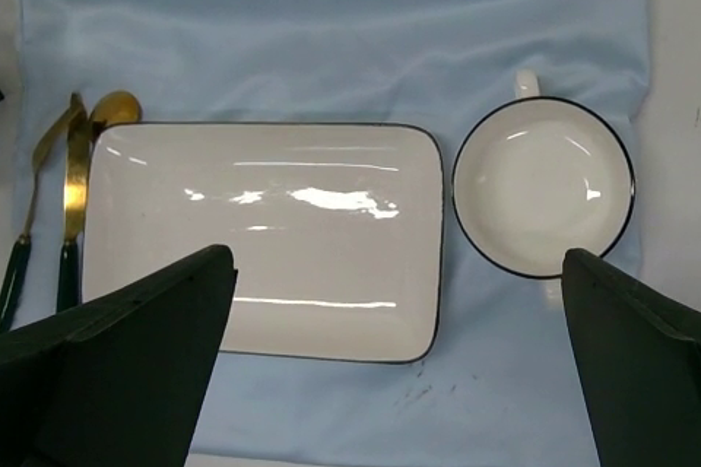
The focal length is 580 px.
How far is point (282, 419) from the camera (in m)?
0.392
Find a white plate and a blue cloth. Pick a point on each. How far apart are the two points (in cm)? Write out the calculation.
White plate: pixel (327, 212), depth ~ 38.5 cm
Blue cloth: pixel (406, 37), depth ~ 39.4 cm
Gap in the image plane ~ 13.1 cm
Depth gap = 39.4 - 38.5 = 0.9 cm
Total distance = sqrt(gap in the image plane**2 + depth gap**2) = sqrt(13.1**2 + 0.9**2) = 13.1 cm
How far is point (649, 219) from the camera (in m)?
0.375
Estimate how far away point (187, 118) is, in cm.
41.8
